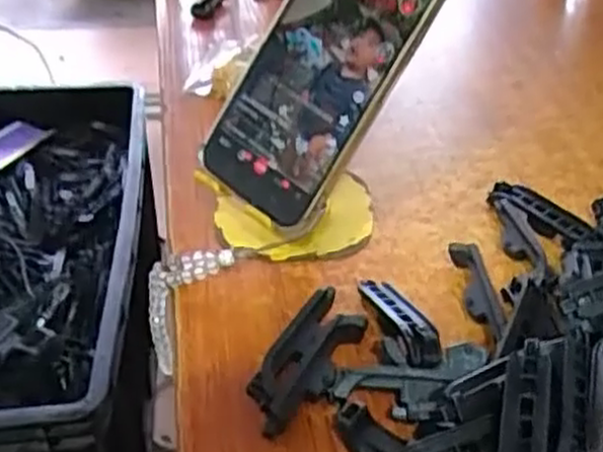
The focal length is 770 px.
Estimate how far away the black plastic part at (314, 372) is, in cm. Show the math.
Endpoints: (361, 315), (266, 438)
Physical size: about 7.2 cm
Size in the image = sqrt((361 - 266)^2 + (438 - 315)^2) = 155 px
Depth = focal length * physical size / size in the image = 770 * 7.2 / 155 = 35.8 cm
